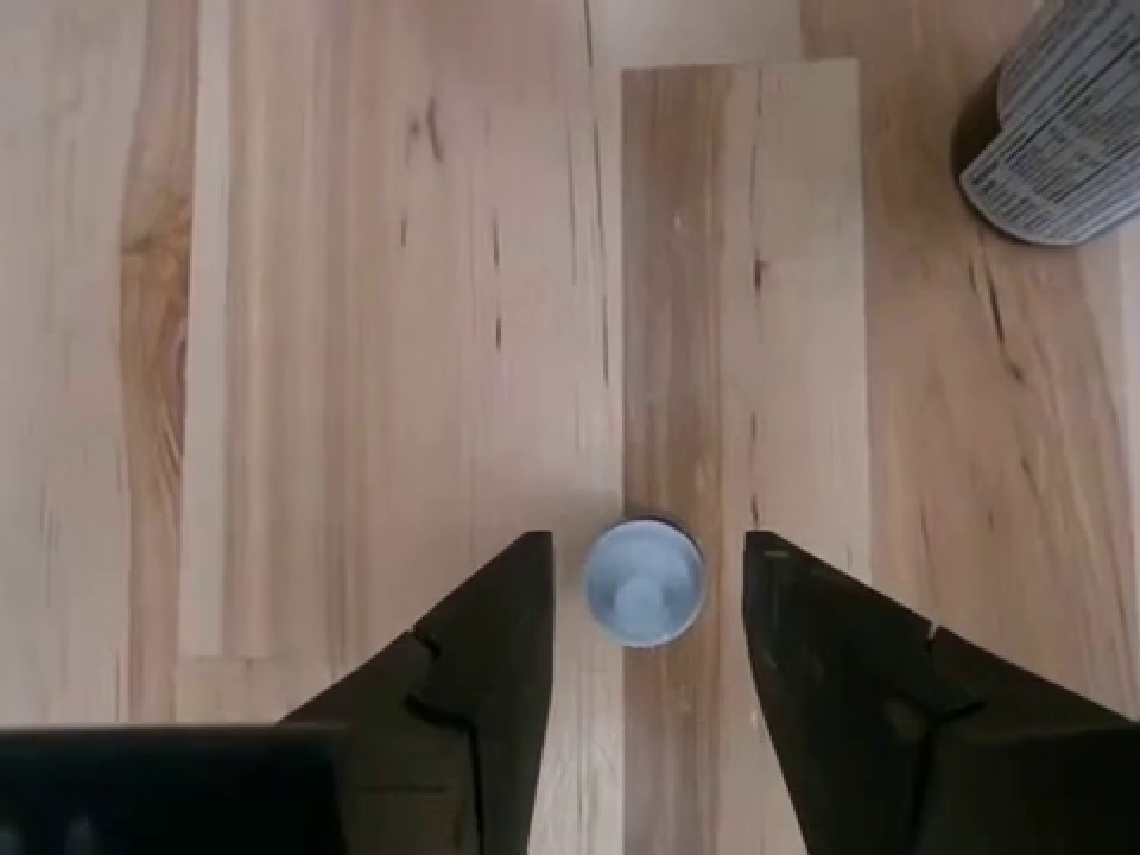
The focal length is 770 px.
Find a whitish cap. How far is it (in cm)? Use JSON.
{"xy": [642, 590], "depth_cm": 10.7}
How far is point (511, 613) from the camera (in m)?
0.078
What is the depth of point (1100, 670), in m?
0.132
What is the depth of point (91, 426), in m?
0.154
